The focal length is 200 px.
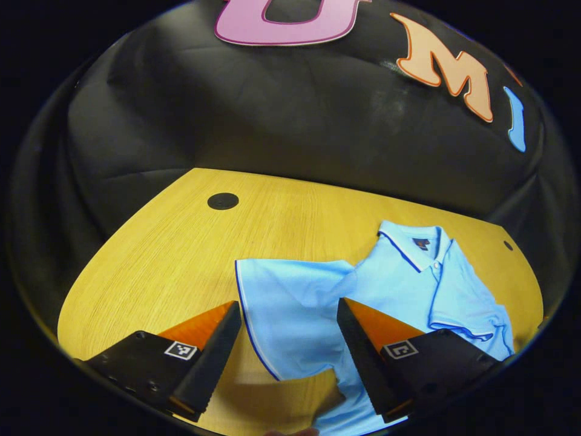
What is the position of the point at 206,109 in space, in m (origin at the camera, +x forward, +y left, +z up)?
(0.295, 0.164, 0.239)

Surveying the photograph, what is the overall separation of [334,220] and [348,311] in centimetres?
19.2

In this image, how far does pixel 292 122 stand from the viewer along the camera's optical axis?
315mm

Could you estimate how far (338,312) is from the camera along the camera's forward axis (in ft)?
0.45

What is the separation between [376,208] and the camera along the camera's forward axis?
35.5 cm

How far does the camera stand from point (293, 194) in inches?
13.64

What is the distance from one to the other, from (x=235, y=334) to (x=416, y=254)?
10.42 inches

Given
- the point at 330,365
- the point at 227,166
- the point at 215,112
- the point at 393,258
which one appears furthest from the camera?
the point at 227,166

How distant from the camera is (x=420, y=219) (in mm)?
344

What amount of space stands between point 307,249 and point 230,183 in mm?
212

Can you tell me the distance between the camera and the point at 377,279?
0.659 ft

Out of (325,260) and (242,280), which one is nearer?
(242,280)

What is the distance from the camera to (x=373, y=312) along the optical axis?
0.11 meters

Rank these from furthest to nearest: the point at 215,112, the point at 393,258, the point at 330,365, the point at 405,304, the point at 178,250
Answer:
the point at 215,112 > the point at 393,258 > the point at 178,250 > the point at 405,304 > the point at 330,365

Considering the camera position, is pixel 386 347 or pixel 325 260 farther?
pixel 325 260

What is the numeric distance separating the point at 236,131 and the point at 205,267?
0.28 m

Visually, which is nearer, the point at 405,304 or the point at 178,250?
the point at 405,304

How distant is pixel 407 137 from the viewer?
1.007 feet

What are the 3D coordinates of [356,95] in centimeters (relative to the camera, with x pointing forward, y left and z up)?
(26.9, -11.9, 25.3)

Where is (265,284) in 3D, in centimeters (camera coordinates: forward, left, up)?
(17.6, 2.4, -7.3)

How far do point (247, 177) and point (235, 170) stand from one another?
0.04 m

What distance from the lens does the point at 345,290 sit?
0.18 meters

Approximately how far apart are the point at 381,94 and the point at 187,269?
435mm
